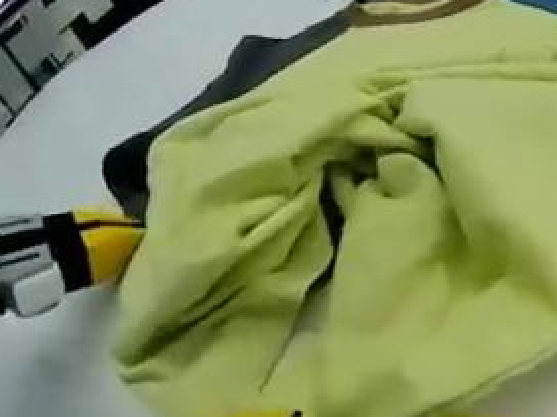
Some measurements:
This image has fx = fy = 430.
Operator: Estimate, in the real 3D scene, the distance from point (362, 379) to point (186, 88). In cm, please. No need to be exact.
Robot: The 3D distance between point (362, 379) and point (186, 88) comes to 38 centimeters.
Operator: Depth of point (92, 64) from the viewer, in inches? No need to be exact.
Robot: Point (92, 64) has a depth from the camera of 42 inches.
